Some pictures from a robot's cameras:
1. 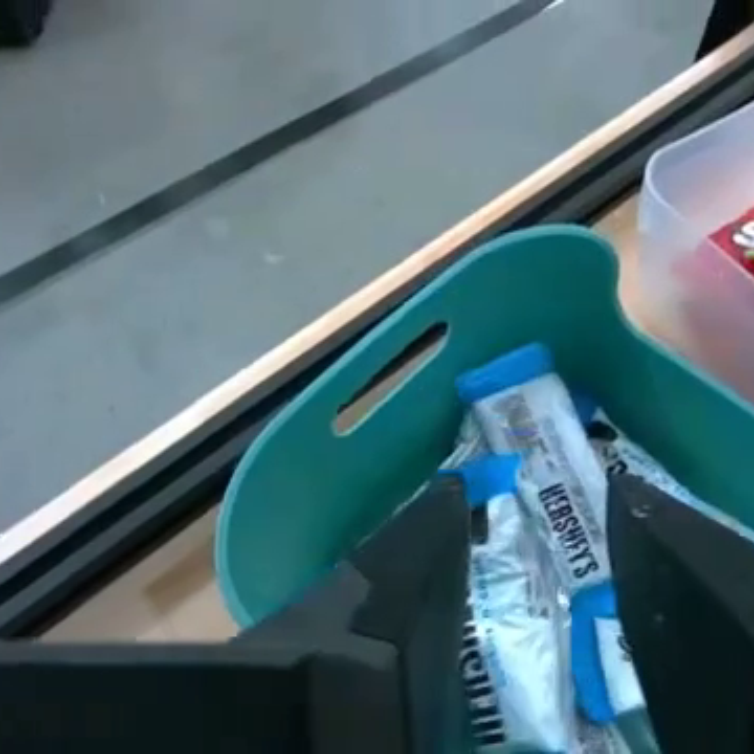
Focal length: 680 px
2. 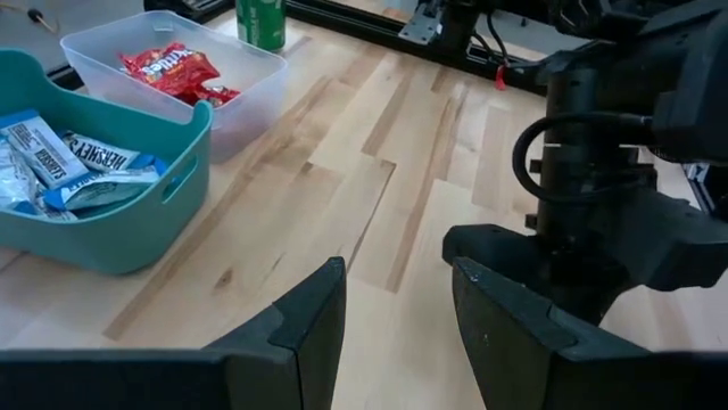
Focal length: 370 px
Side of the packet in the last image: left.
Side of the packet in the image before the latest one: right.
